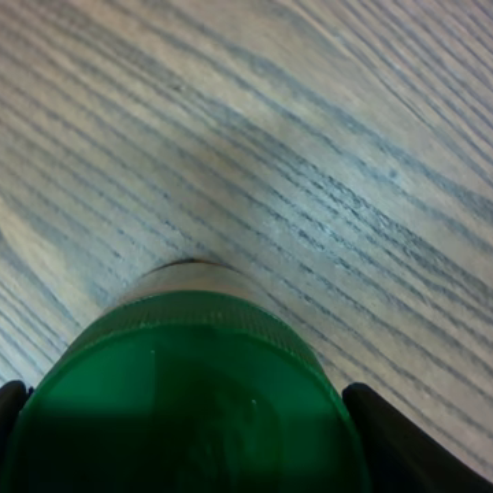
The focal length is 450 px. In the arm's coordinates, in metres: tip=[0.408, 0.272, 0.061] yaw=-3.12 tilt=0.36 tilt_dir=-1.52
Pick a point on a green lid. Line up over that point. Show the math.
Green lid: at (184, 403)
Where the gripper would land: (199, 407)
Offset right in the image ≈ -0.002 m
Offset up in the image ≈ 0.009 m
Image right, in the arm's axes = (cos(yaw), sin(yaw)) = (cos(-3.12), sin(-3.12)) = (-1.000, -0.022)
Image up, in the arm's axes = (-sin(yaw), cos(yaw)) = (0.022, -1.000)
Move = offset right × image right + offset up × image up = -0.002 × (-1.000, -0.022) + 0.009 × (0.022, -1.000) = (0.002, -0.009) m
Goal = tip + move = (0.408, 0.272) + (0.002, -0.009) = (0.410, 0.263) m
Length of the move = √(0.002² + (-0.009)²) = 0.009 m
Lined up before moving (within 0.02 m)? 0.009 < 0.02, so yes
